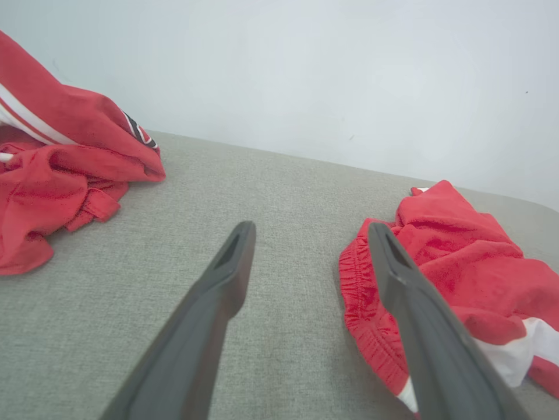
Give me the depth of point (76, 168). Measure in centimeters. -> 23.7 cm
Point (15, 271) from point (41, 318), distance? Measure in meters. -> 0.038 m
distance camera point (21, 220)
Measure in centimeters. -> 19.5 cm
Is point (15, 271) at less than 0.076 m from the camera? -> no
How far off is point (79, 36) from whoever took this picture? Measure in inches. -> 20.7 in
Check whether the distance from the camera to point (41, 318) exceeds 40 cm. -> no
